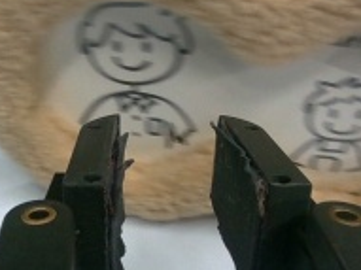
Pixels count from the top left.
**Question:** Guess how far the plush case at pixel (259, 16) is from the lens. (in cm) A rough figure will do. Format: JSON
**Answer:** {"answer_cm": 13}

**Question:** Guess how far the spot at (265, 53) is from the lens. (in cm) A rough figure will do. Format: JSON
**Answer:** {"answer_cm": 14}

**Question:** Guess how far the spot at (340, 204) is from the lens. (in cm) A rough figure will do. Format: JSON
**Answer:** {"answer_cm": 8}

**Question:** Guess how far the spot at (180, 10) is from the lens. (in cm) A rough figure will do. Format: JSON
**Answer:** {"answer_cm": 14}

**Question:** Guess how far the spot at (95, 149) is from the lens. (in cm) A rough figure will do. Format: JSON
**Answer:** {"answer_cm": 9}

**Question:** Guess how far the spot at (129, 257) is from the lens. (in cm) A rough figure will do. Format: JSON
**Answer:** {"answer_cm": 18}

